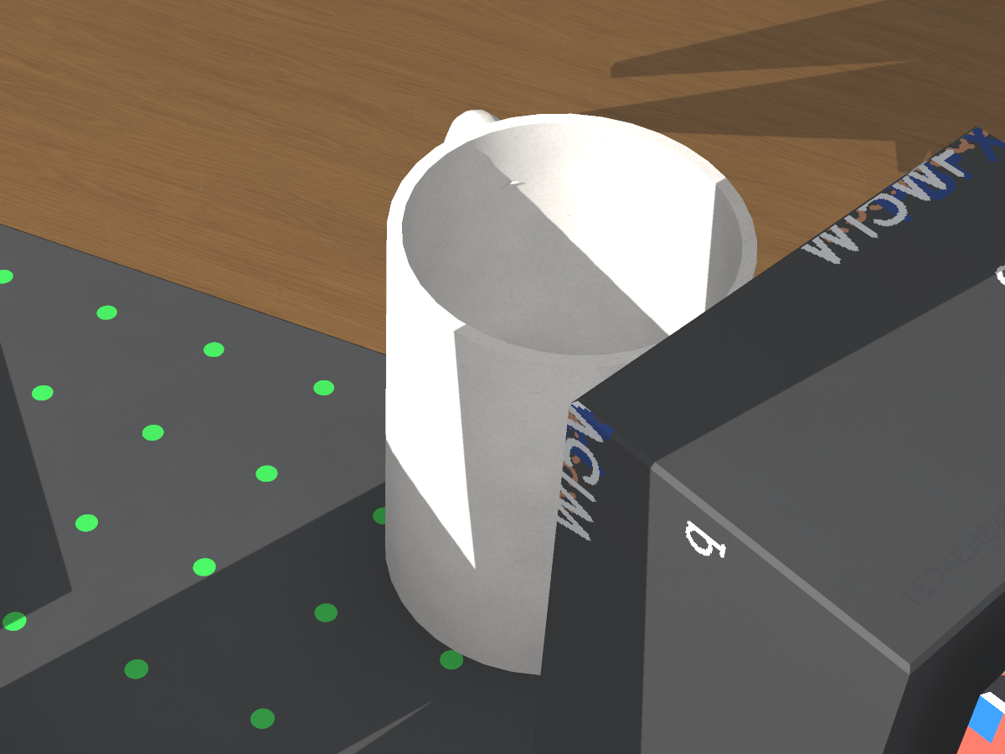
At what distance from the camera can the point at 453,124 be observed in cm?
45.1

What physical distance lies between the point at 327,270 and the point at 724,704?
4.234 feet

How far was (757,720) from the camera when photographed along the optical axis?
0.938 feet

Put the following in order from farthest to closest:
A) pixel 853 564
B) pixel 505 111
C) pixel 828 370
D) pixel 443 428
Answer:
1. pixel 505 111
2. pixel 443 428
3. pixel 828 370
4. pixel 853 564

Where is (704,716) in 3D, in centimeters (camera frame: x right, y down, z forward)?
(3.0, 5.1, 29.7)

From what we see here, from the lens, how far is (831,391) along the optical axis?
0.935ft

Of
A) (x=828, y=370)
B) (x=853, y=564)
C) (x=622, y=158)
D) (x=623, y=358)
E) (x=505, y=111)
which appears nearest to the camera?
(x=853, y=564)

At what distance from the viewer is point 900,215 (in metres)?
0.31

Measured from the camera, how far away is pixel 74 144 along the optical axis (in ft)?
5.42

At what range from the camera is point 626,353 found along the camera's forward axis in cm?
37.4

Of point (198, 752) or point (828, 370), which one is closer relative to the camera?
point (828, 370)

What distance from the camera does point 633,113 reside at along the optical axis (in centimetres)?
171.5

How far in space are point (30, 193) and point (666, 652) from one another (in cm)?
138.8

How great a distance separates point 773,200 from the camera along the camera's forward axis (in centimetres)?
164.5

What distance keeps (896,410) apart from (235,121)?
1445mm

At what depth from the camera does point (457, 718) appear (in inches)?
17.16

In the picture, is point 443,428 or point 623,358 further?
point 443,428

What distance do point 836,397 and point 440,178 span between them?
150 mm

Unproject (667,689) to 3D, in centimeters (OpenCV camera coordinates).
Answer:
(2.5, 4.8, 30.1)

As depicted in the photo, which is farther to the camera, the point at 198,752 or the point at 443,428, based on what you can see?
the point at 198,752

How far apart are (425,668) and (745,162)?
50.30 inches

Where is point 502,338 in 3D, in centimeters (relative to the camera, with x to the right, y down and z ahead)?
(0.0, -0.9, 46.5)

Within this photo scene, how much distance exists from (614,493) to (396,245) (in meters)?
0.12
